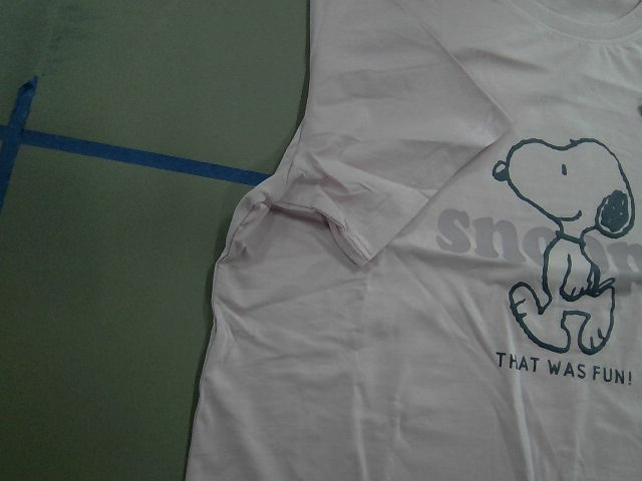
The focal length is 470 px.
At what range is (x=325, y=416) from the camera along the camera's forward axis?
11.87 inches

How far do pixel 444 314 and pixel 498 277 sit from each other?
49 mm

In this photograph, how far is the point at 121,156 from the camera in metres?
0.306

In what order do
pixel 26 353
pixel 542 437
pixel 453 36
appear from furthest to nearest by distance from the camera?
pixel 453 36 → pixel 542 437 → pixel 26 353

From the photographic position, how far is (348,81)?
34.4 cm

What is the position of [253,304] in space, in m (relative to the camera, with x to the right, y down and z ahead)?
(-0.045, 0.040, 0.306)

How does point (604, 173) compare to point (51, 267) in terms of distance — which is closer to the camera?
point (51, 267)

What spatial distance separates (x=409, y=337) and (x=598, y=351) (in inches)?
5.81

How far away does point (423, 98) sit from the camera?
353 mm

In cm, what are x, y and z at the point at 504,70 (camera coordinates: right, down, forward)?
(14.5, -13.8, 37.1)

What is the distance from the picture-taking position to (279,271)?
31.2cm

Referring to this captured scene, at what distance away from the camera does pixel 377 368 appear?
0.314m

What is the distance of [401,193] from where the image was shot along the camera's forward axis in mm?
334

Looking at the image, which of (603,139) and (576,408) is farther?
(603,139)

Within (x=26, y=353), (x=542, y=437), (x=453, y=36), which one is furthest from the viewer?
(x=453, y=36)

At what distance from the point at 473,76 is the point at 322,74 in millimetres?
121

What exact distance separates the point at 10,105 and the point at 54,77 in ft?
0.108

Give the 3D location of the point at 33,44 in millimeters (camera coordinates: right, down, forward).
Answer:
(-192, -133, 309)

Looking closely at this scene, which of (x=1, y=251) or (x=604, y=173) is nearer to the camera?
(x=1, y=251)

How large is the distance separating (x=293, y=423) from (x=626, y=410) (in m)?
0.247

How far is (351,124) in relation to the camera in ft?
1.107

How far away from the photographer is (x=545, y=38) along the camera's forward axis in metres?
0.385

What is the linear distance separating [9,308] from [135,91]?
159 millimetres
